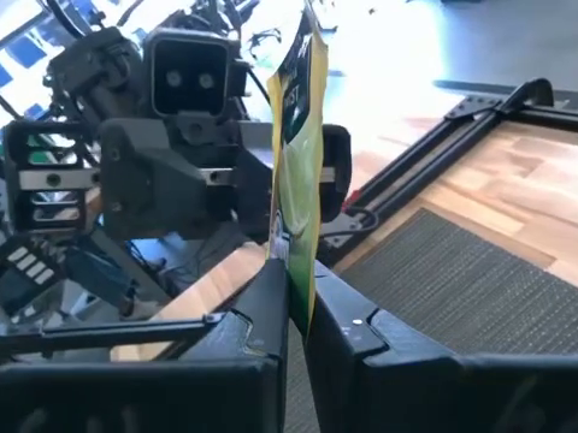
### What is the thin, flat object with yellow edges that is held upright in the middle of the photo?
It is a small packet, like a sachet.

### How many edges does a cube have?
Twelve edges

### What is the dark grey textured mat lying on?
A wooden surface

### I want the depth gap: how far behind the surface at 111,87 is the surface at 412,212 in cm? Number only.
32.9

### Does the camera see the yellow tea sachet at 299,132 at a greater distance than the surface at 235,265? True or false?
False.

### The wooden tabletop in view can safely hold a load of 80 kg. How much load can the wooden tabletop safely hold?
The wooden tabletop can safely hold 80 kg.

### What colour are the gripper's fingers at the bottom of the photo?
The gripper's fingers are black.

